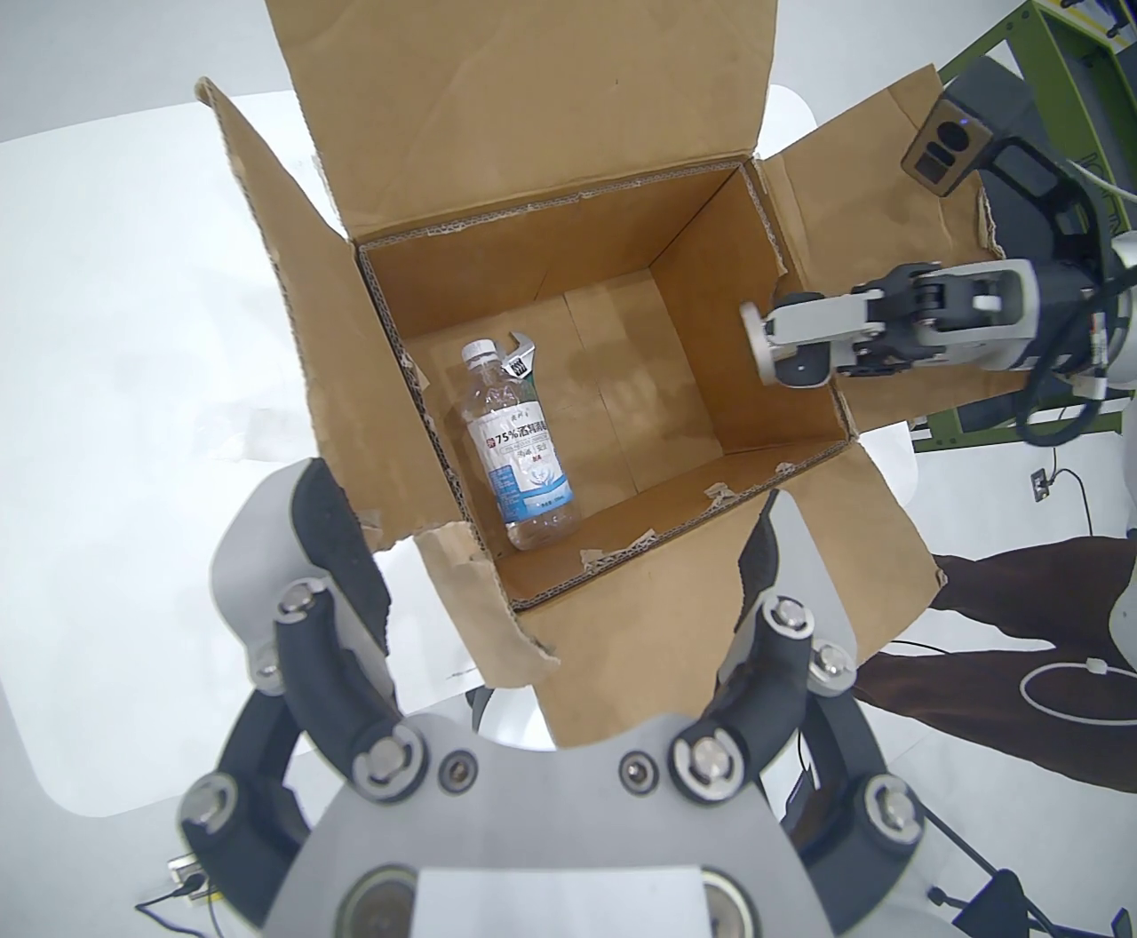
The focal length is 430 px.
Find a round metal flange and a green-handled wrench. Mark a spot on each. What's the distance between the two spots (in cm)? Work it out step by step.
Round metal flange: pixel (759, 345), depth ~ 25.5 cm
Green-handled wrench: pixel (519, 353), depth ~ 41.2 cm
Offset across the image ~ 16.2 cm
Depth offset = 41.2 - 25.5 = 15.7 cm
Total distance = sqrt(offset across the image**2 + depth offset**2) = sqrt(16.2**2 + 15.7**2) = 22.6 cm
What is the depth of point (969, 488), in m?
1.504
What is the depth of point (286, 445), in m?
0.362
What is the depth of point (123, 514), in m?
0.324
